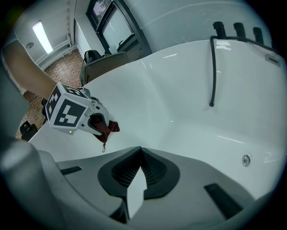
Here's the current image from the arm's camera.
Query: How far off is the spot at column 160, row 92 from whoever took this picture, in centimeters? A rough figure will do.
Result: 37
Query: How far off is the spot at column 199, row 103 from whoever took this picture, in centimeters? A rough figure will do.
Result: 26
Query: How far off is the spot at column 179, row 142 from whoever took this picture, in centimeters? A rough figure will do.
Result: 32
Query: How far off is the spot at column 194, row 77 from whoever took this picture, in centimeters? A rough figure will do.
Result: 23
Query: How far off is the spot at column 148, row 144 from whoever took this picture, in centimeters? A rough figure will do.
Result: 36
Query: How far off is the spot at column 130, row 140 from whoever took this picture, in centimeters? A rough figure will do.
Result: 32
